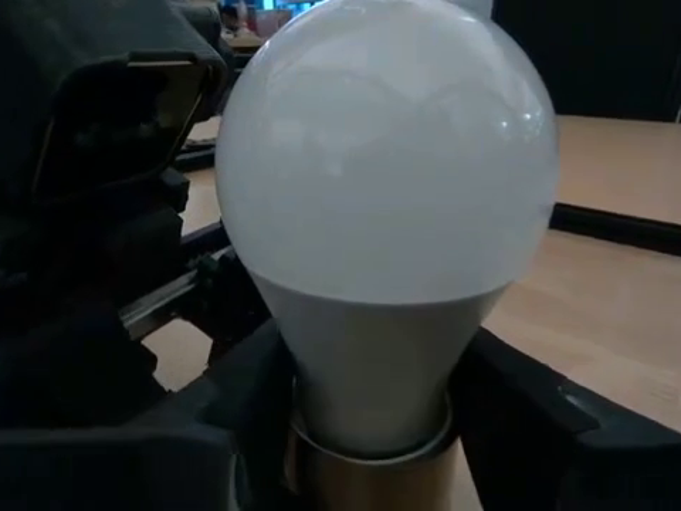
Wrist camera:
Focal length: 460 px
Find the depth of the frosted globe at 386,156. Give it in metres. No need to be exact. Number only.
0.06
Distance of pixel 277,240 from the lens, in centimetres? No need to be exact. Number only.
7
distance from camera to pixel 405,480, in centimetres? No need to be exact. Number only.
9
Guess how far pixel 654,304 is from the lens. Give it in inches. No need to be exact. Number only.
12
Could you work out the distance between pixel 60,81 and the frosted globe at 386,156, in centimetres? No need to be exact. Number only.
7
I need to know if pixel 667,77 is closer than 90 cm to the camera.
Nope
